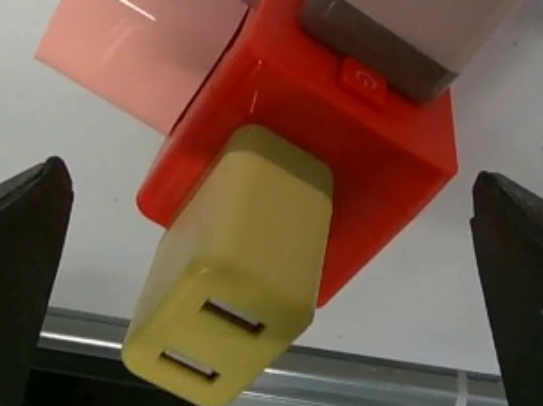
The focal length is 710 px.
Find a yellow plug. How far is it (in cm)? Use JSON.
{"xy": [229, 266], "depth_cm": 12.6}
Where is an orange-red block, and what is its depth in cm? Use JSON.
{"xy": [337, 150], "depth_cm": 16.0}
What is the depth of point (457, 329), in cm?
27.1
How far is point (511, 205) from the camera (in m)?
0.122
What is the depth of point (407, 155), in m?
0.159
